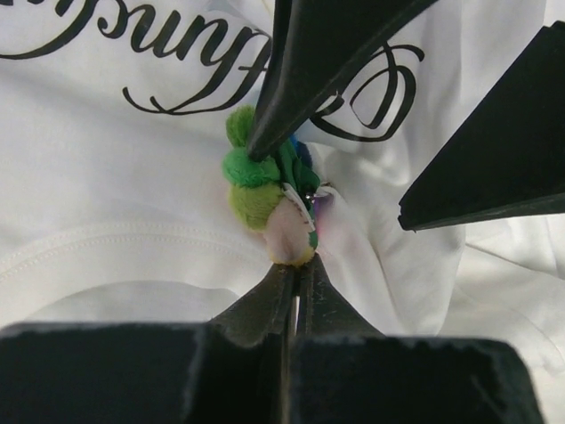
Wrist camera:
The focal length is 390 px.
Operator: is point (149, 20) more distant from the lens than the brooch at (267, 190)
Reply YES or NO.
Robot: YES.
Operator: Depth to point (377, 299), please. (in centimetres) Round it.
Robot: The depth is 18 cm.
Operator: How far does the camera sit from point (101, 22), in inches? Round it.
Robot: Estimated at 6 in.
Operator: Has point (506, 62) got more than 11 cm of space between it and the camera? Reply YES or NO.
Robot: YES.
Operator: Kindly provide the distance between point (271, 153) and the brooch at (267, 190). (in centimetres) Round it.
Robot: Best guess: 1 cm.
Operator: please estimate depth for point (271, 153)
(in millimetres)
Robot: Its depth is about 107 mm.
